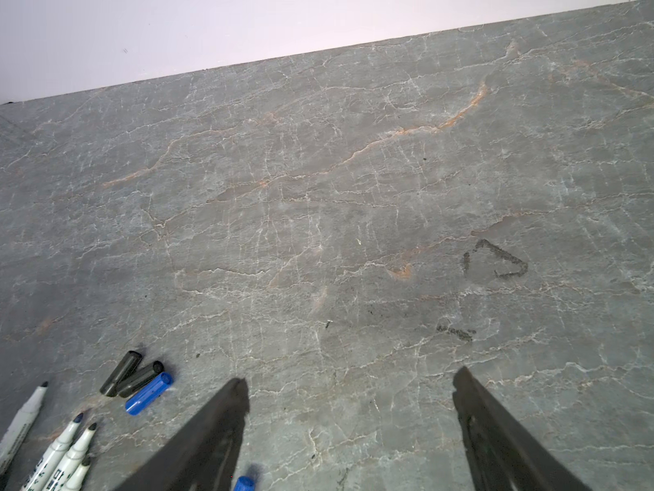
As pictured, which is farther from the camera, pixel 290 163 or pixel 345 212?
pixel 290 163

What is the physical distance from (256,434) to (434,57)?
0.41m

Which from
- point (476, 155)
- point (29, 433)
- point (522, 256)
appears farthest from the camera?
point (29, 433)

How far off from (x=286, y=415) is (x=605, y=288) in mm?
255

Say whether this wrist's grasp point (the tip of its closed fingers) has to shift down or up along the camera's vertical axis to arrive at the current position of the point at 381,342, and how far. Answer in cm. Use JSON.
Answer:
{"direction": "down", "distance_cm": 2.5}

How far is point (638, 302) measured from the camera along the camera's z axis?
17.8cm

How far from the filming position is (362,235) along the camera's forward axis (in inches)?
10.12

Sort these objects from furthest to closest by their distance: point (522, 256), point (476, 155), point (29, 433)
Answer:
point (29, 433)
point (476, 155)
point (522, 256)

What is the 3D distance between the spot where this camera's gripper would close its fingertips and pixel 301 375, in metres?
0.14

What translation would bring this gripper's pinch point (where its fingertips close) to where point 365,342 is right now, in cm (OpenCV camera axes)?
(2.4, 2.5, 12.6)

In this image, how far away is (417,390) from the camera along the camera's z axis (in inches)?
7.85

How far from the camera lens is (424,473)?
18.2 cm

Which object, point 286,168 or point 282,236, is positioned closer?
point 282,236

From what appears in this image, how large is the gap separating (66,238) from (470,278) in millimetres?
464

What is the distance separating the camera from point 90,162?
0.42 metres

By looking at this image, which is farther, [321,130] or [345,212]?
[321,130]

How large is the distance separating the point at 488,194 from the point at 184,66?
471mm

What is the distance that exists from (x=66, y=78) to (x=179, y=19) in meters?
0.27

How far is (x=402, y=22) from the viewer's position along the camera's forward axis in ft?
1.09

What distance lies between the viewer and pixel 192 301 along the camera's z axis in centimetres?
28.3

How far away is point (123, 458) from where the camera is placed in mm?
246

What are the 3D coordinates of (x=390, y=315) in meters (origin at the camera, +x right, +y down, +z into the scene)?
(0.053, 0.054, 0.224)

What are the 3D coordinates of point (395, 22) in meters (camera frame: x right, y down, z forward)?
(0.087, -0.266, 0.335)

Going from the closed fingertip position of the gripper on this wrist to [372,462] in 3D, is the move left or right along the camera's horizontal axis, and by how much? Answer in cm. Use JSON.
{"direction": "right", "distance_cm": 2.4}

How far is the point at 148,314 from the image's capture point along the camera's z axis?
0.956ft

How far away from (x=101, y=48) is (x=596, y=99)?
0.65 m

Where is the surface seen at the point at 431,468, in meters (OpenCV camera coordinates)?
(0.070, 0.138, 0.181)
